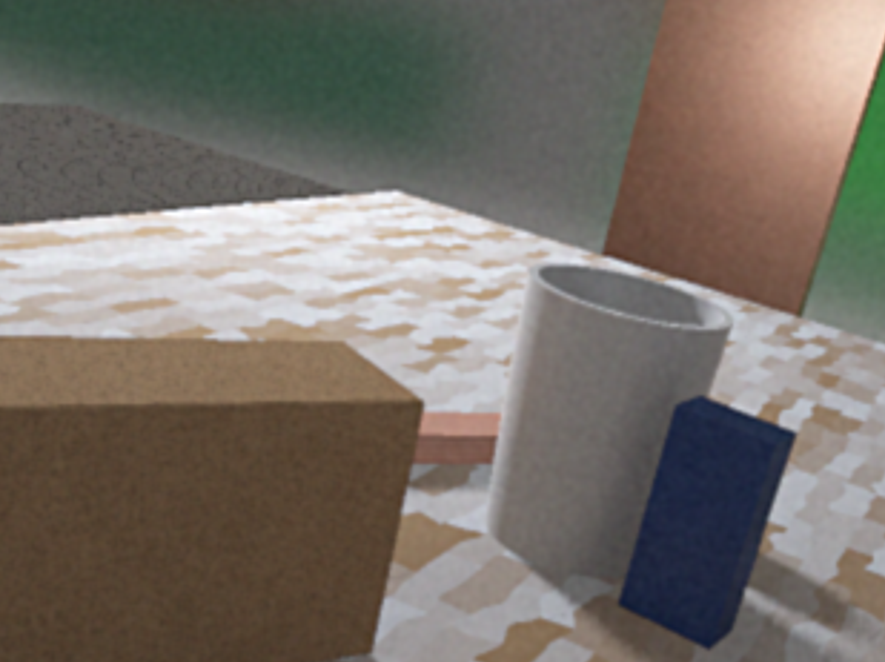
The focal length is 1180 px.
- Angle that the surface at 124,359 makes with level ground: 0 degrees
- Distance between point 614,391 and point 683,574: 2.7 inches
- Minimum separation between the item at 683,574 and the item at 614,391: 0.2 inches
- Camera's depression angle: 15 degrees
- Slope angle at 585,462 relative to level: 86 degrees
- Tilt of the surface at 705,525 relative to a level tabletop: 90 degrees
